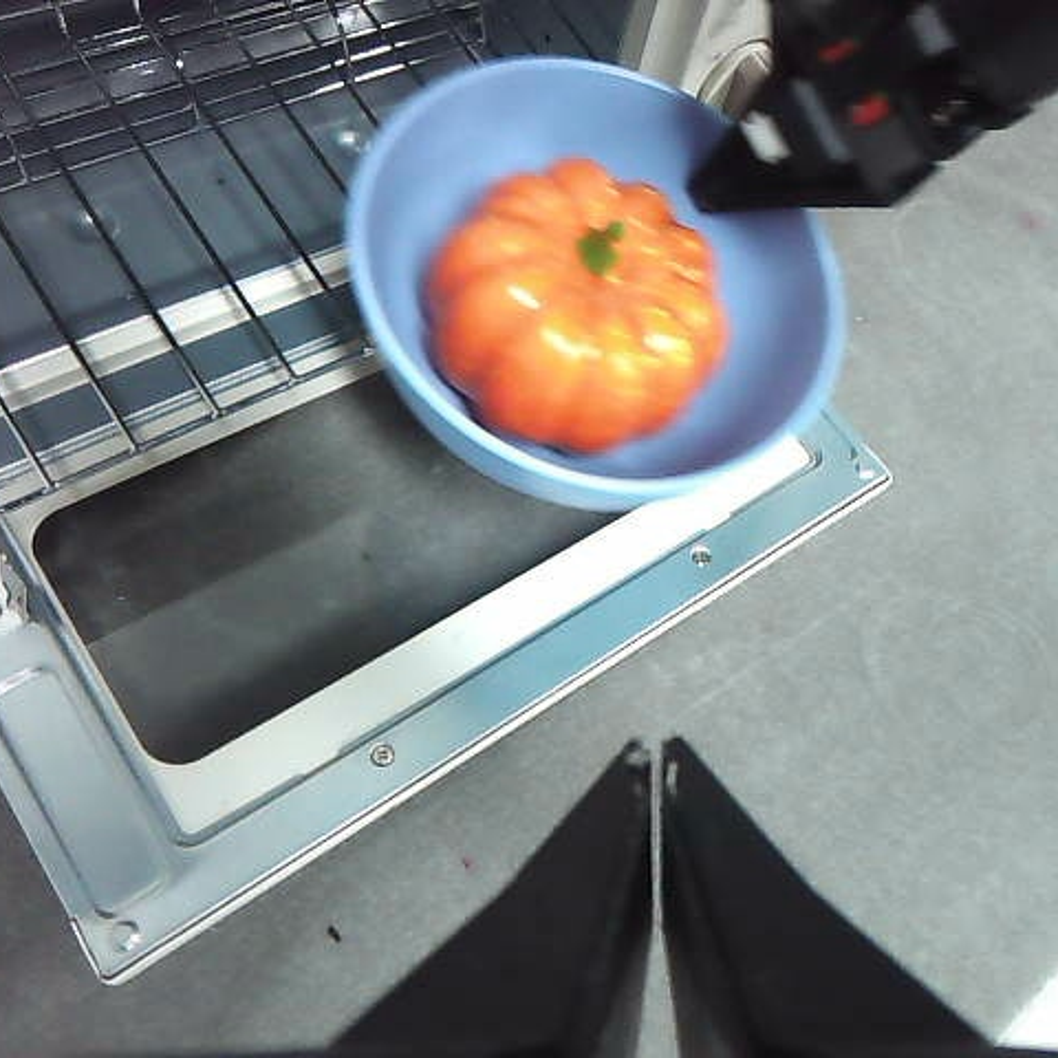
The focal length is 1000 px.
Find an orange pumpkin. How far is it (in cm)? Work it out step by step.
Position in the image: (574, 298)
Endpoints: (474, 209), (679, 413)
Apparent size = sqrt((679 - 474)^2 + (413 - 209)^2) = 289 px
Actual size: about 8.4 cm
Depth = focal length * actual size / apparent size = 1000 * 8.4 / 289 = 29.1 cm
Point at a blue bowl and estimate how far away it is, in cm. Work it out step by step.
Position in the image: (463, 157)
Endpoints: (411, 98), (748, 459)
Apparent size = sqrt((748 - 411)^2 + (459 - 98)^2) = 494 px
Actual size: about 13.9 cm
Depth = focal length * actual size / apparent size = 1000 * 13.9 / 494 = 28.1 cm
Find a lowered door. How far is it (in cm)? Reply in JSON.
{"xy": [486, 662], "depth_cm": 30.9}
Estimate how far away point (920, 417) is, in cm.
44.5
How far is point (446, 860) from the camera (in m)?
0.320
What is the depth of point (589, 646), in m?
0.317
